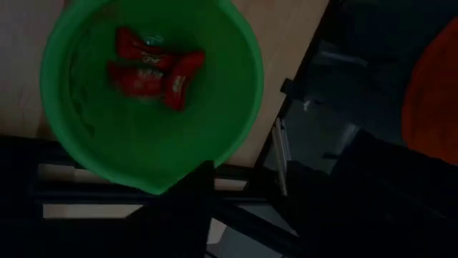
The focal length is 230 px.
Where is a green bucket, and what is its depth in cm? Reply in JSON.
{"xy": [140, 142], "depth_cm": 23.5}
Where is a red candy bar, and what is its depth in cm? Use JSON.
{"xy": [134, 50], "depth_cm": 25.0}
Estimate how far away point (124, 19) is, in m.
0.231
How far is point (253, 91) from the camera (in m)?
0.214
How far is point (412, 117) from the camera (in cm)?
57.3
